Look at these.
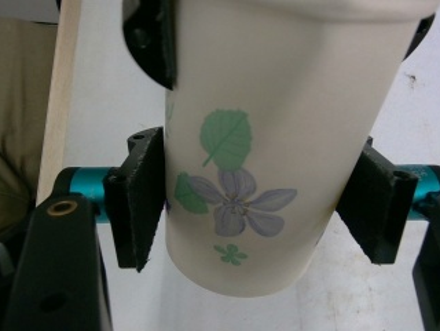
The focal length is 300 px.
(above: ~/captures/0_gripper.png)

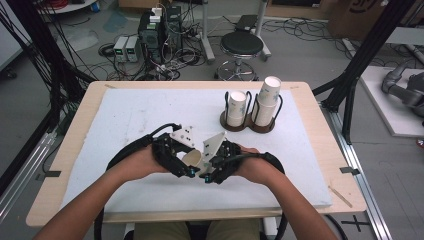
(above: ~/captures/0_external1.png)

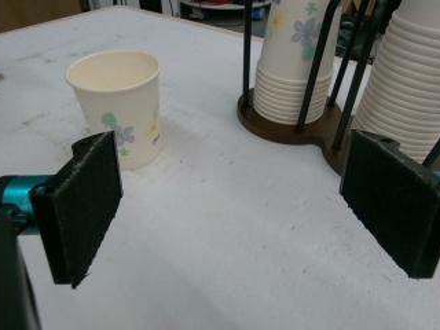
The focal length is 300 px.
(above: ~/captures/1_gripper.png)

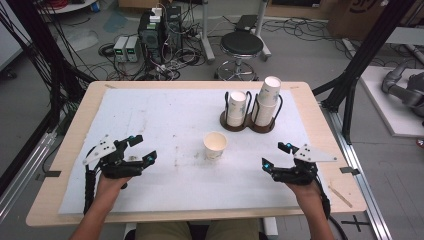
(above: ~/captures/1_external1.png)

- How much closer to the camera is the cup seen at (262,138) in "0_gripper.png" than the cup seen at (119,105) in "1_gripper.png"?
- 5.6 inches
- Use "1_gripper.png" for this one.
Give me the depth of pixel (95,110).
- 8.4 inches
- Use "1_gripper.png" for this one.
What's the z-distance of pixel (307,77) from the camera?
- 10.2 inches
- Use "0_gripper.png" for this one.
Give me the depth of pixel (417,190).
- 2.9 inches
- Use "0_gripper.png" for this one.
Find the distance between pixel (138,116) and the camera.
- 7.6 inches
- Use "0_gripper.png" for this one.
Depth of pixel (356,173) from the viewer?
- 3.4 inches
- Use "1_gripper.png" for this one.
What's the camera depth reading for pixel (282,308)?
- 6.7 inches
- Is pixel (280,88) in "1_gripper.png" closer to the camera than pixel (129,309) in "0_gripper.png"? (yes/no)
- No
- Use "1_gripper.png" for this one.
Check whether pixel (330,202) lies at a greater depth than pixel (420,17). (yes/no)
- Yes
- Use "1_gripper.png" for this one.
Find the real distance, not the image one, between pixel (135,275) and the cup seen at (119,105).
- 4.6 inches
